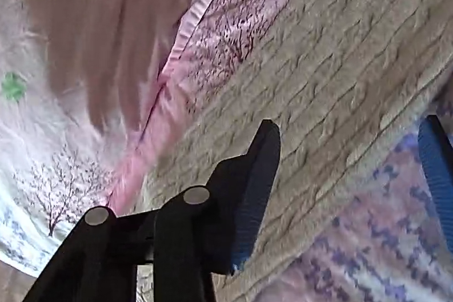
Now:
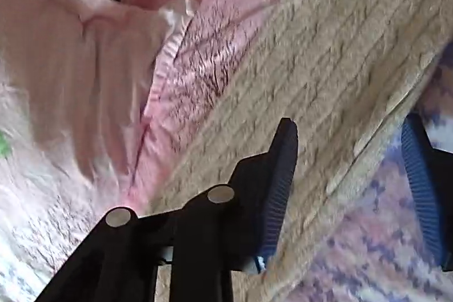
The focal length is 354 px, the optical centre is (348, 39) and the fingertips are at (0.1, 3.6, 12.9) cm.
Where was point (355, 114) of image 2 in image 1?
[382, 88]
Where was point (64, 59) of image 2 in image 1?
[88, 10]
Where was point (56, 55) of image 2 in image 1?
[81, 5]
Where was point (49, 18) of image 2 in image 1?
out of view
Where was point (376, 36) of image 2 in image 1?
[408, 12]
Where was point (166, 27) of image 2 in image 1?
out of view
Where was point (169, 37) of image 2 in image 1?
out of view
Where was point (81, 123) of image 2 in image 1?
[98, 74]
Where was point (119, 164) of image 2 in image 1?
[131, 120]
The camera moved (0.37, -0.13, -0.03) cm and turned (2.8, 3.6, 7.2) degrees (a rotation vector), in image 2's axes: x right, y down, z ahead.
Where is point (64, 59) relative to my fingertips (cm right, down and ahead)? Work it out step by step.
Match in image 1: (88, 10)
Lens distortion: too large to triangulate
Depth by eye ~ 20.8 cm
Right of the camera ~ -22.1 cm
Down from the camera ~ 1.6 cm
Offset = (right, down, depth) - fingertips = (-22.1, 1.6, 20.8) - (0.1, 3.6, 12.9) = (-22.2, -2.0, 7.9) cm
Between the fingers? no
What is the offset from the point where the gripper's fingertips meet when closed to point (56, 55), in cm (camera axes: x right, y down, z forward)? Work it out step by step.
Match in image 1: (81, 5)
Lens distortion: too large to triangulate
Depth by eye ~ 20.3 cm
Right of the camera ~ -22.5 cm
Down from the camera ~ 1.3 cm
Offset = (right, down, depth) - fingertips = (-22.5, 1.3, 20.3) - (0.1, 3.6, 12.9) = (-22.6, -2.3, 7.4) cm
Between the fingers? no
